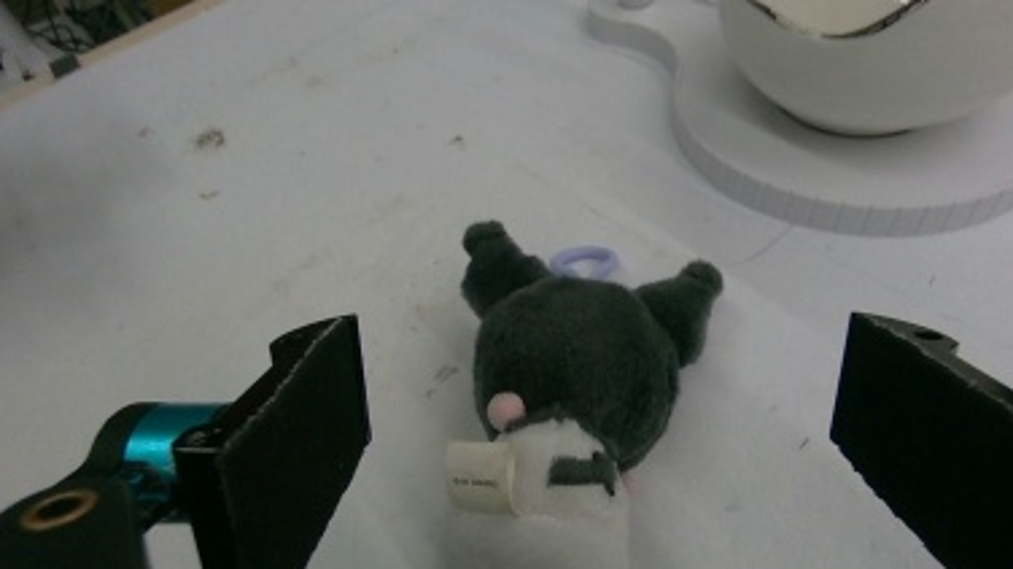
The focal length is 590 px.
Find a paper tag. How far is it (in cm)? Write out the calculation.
Location: (480, 462)
Edges: (479, 443), (479, 511)
Span in pixels = 511 - 443 = 68 px
Actual span ~ 1.5 cm
Distance from the camera = focal length * actual span / span in pixels = 590 * 1.5 / 68 = 13.0 cm
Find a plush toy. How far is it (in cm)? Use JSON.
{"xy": [588, 343], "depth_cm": 15.9}
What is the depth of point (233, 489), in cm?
6.5
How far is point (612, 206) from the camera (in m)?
0.263
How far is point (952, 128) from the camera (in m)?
0.246
